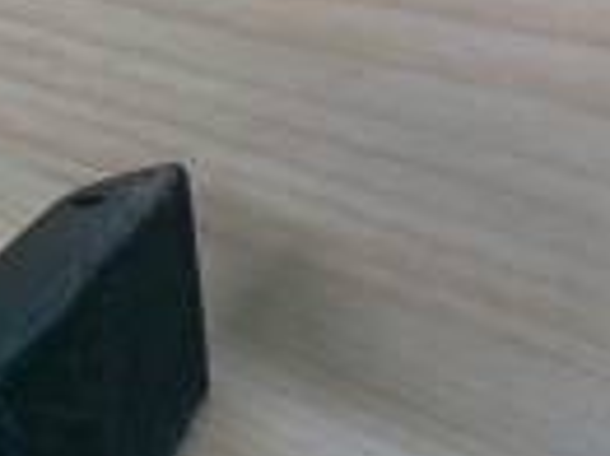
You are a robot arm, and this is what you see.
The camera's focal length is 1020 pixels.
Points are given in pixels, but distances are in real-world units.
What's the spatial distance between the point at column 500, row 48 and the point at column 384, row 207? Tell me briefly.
About 2.5 cm apart.

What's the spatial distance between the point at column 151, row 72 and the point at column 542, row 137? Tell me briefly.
About 4.7 cm apart.

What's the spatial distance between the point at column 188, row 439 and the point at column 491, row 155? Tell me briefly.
About 4.4 cm apart.

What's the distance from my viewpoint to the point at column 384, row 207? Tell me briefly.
Somewhere near 11.2 cm.

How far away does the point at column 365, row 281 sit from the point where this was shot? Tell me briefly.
Roughly 10.8 cm from the viewpoint.

